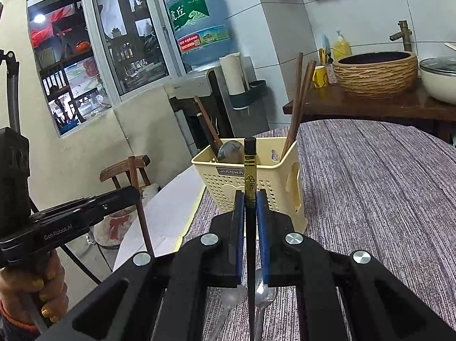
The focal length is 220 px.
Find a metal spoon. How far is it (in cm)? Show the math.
Pixel: (231, 150)
Opposite edges: (230, 163), (231, 139)
Apparent size = sqrt((231 - 230)^2 + (163 - 139)^2) = 24 px
Real size: about 3.2 cm
Distance = focal length * real size / apparent size = 220 * 3.2 / 24 = 29.3 cm
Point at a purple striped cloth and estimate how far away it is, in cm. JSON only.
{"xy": [392, 195], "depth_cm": 31.9}
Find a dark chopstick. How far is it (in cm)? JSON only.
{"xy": [205, 128], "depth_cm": 34.5}
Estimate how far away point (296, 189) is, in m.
0.299
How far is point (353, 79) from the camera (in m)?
0.732
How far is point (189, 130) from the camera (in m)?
1.190
